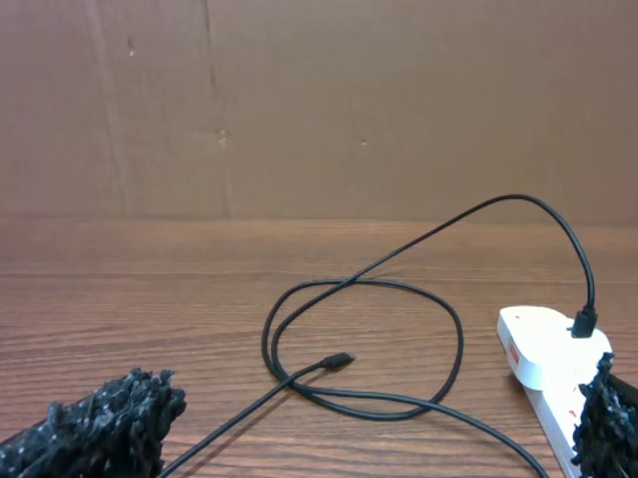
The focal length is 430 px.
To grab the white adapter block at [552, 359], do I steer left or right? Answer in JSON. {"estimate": "right"}
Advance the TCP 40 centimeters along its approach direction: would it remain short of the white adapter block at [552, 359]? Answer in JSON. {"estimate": false}
